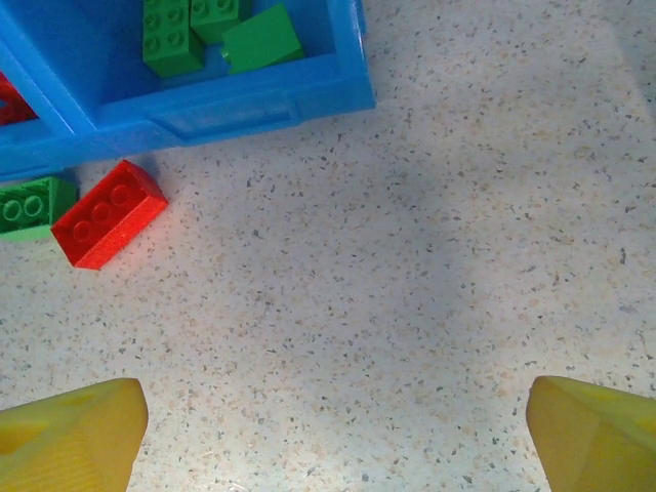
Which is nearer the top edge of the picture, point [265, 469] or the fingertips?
the fingertips
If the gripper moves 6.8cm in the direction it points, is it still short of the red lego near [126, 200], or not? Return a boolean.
true
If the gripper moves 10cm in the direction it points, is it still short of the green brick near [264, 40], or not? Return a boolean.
true
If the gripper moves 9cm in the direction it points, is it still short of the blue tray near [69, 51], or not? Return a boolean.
true
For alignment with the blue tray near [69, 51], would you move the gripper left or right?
left
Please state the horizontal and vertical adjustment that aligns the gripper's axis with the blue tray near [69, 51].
0.127m to the left, 0.073m up
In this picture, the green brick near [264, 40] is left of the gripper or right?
left
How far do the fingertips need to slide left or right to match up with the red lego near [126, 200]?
0.121m to the left
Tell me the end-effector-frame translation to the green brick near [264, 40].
0.037m to the left, 0.078m up, 0.174m forward
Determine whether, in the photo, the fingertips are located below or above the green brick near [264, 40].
below
